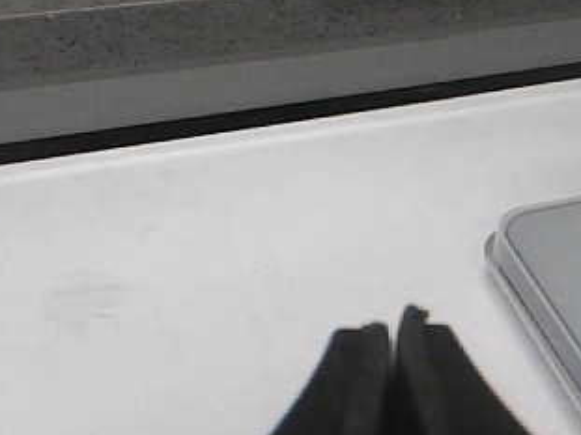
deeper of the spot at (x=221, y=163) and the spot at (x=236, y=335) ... the spot at (x=221, y=163)
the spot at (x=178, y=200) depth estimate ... 542 mm
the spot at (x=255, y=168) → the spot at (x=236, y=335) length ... 139 mm
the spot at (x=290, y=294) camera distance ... 477 mm
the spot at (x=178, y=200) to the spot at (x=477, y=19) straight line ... 224 mm
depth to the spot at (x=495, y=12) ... 582 mm
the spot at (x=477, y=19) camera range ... 583 mm
